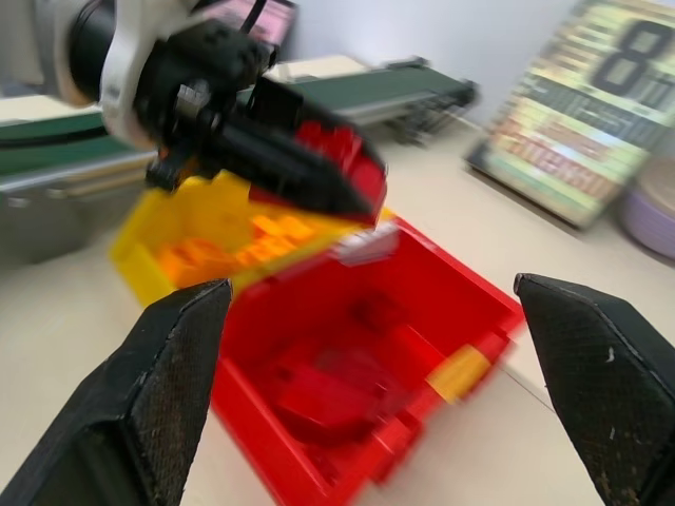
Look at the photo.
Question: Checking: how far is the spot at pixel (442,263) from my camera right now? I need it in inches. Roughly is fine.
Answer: Around 11 in.

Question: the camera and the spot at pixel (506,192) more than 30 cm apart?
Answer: Yes

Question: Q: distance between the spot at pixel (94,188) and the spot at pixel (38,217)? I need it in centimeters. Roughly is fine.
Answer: It comes to 4 cm.

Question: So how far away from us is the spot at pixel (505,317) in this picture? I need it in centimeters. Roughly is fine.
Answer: That's 27 cm.

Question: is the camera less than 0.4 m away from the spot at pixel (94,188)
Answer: Yes

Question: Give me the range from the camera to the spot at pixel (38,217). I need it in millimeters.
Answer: Around 300 mm.

